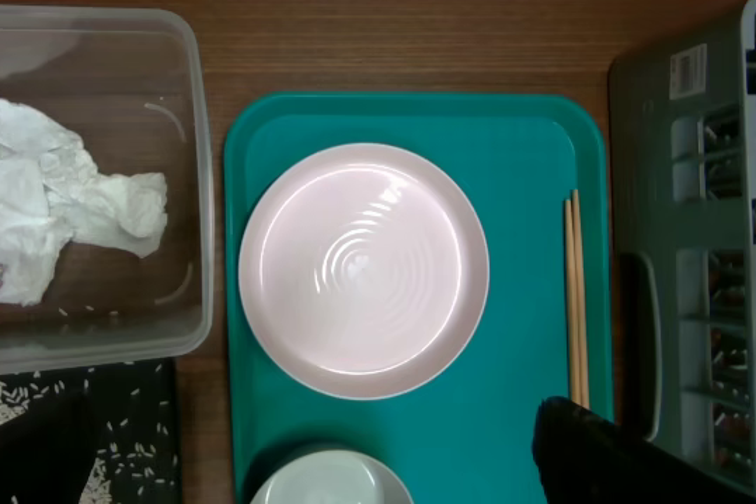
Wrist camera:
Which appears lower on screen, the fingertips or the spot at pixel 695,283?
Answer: The fingertips.
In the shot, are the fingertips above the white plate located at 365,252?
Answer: No.
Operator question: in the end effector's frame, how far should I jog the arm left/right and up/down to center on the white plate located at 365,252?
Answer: Right 3.6 centimeters and down 8.0 centimeters.
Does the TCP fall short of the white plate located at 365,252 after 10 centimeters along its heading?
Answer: Yes.
